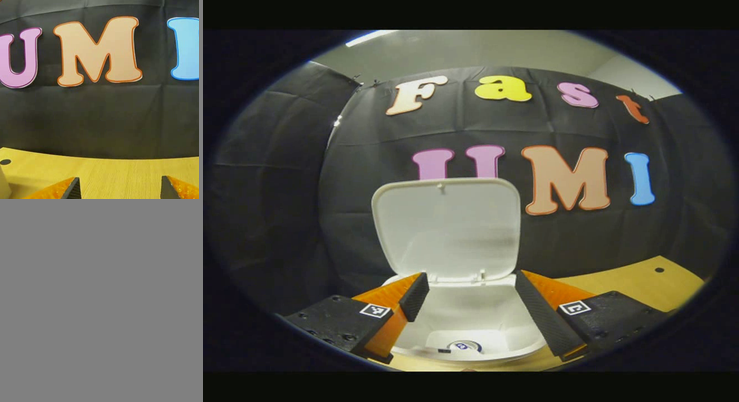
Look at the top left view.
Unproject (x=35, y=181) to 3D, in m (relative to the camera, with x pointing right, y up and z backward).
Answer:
(-0.227, -0.307, -0.539)

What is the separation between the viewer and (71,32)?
0.684 meters

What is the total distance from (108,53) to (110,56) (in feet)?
0.066

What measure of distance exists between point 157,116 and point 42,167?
1.649 feet

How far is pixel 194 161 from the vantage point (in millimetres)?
595

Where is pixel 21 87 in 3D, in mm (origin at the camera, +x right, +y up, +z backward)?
(-348, 69, -766)

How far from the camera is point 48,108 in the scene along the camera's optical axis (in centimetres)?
75.5

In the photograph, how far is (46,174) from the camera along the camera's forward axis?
23.23 inches

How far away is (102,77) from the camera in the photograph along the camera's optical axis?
68.9 cm

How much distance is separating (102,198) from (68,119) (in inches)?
15.47

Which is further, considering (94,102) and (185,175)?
(94,102)

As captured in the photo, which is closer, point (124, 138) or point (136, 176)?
point (136, 176)

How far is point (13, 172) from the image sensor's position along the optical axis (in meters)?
0.594

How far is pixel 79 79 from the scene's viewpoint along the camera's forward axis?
0.708 m

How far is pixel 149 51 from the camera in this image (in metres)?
0.640

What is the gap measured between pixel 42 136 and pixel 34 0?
0.717 m

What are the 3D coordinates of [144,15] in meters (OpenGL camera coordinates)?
(0.160, 0.367, -0.621)

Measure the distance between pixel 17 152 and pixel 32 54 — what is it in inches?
20.19

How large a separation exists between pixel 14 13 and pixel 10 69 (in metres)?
0.312

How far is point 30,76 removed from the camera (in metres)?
0.749

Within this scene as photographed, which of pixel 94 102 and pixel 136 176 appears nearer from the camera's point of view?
pixel 136 176
